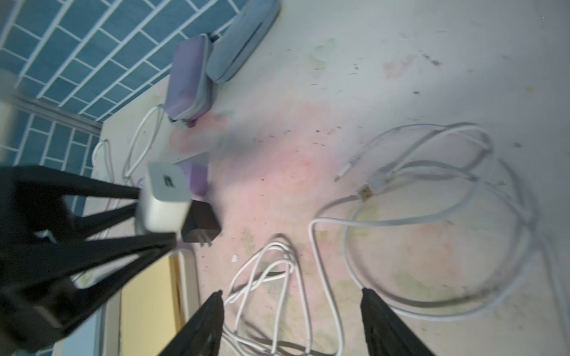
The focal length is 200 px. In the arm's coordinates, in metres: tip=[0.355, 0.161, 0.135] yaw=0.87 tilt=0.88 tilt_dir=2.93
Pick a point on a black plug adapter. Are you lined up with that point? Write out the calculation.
Black plug adapter: at (200, 226)
Going straight down, the gripper lands at: (350, 273)
Offset right in the picture ≈ -0.182 m
Offset up in the picture ≈ 0.045 m
Picture right, in the arm's axes = (cos(yaw), sin(yaw)) = (cos(0.87), sin(0.87)) = (0.645, 0.764)
Picture up, in the arm's axes = (-sin(yaw), cos(yaw)) = (-0.764, 0.645)
Move = offset right * picture right + offset up * picture up = -0.182 * (0.645, 0.764) + 0.045 * (-0.764, 0.645) = (-0.152, -0.110) m
Goal = tip + move = (0.355, 0.161) + (-0.152, -0.110) = (0.203, 0.051) m
Distance to move = sqrt((-0.152)^2 + (-0.110)^2) = 0.188 m
Lined up (within 0.02 m)? 0.188 >= 0.02, so no
